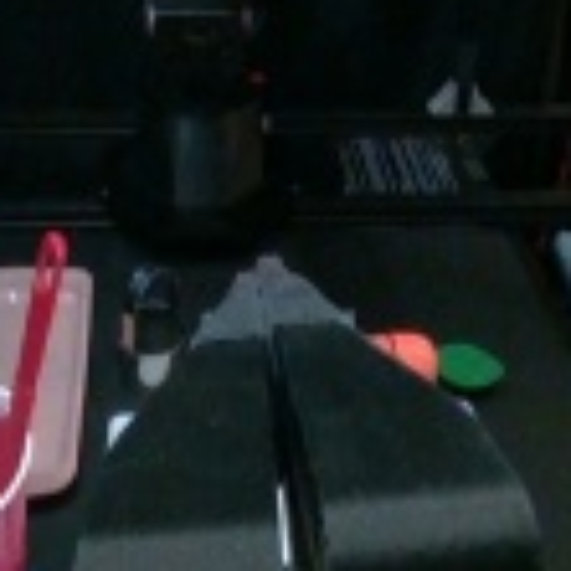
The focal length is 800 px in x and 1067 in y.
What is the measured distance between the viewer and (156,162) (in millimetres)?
764

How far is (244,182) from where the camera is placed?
0.77m

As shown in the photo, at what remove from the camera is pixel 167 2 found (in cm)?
65.7

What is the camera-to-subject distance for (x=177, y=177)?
0.75 metres

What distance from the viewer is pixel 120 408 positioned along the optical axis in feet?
2.04
